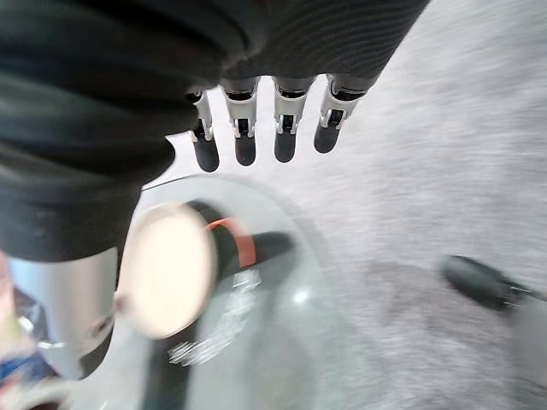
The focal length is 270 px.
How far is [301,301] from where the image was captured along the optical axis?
0.711 metres

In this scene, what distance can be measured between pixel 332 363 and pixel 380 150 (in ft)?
1.735

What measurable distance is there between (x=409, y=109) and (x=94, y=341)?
0.772 meters

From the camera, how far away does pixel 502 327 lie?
507mm

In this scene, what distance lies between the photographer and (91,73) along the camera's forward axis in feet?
0.134

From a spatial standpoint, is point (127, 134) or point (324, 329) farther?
point (324, 329)

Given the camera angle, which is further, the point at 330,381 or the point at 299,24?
the point at 330,381

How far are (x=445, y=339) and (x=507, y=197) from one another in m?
0.306

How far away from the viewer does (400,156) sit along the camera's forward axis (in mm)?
652

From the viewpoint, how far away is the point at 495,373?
0.500 m

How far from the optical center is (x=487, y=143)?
0.571 m

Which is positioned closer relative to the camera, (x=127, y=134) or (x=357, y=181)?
(x=127, y=134)

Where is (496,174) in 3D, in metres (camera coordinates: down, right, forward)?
(-0.091, 0.474, 0.554)

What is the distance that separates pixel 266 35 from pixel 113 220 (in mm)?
58

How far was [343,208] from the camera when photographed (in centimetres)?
70.1

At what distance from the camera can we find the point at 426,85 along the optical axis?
0.652 m

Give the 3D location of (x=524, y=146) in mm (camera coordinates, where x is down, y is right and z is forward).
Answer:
(-145, 519, 538)

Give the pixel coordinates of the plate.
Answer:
(166, 269)
